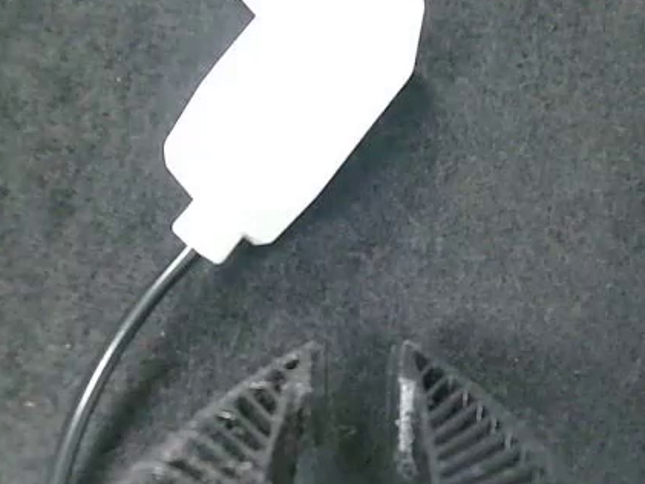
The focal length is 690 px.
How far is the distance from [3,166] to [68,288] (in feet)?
0.084

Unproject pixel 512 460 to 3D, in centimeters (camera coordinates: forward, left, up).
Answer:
(8.9, -2.5, -2.9)

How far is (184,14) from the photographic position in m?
0.138

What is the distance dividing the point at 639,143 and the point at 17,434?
0.130m

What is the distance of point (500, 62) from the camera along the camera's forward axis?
0.138 meters

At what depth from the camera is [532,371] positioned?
0.131 metres

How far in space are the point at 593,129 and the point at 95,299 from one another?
10.1 centimetres

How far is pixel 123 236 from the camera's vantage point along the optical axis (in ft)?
0.435

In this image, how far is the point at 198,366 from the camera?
0.130 meters

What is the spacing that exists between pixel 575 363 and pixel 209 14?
98 mm

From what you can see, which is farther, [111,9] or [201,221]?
[111,9]

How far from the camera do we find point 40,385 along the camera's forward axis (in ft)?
0.423

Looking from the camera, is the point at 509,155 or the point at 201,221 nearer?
the point at 201,221

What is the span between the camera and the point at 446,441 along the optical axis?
0.095m

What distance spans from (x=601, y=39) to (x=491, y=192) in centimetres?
3.9

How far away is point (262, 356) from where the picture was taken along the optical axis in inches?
5.12

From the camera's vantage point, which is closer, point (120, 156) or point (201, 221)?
point (201, 221)

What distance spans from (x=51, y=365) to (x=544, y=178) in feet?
0.326

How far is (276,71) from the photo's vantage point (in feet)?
0.364

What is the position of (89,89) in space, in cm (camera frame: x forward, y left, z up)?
(13.6, 4.3, 2.8)

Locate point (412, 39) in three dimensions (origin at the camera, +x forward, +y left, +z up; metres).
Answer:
(0.119, -0.015, 0.035)
